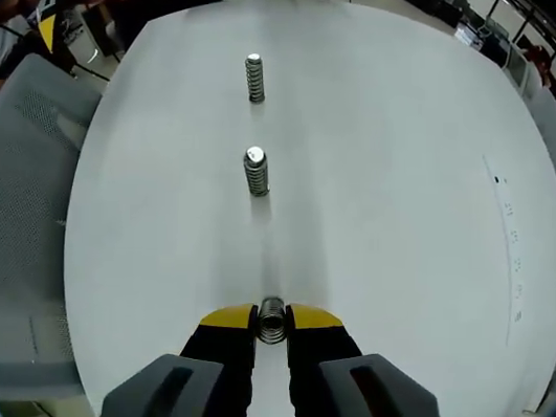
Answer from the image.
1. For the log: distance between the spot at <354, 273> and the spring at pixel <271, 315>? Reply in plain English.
My estimate is 9.0cm.
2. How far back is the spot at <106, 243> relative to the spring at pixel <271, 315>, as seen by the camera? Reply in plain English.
Depth difference is 6.0cm.
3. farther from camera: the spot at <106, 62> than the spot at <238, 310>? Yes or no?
Yes.
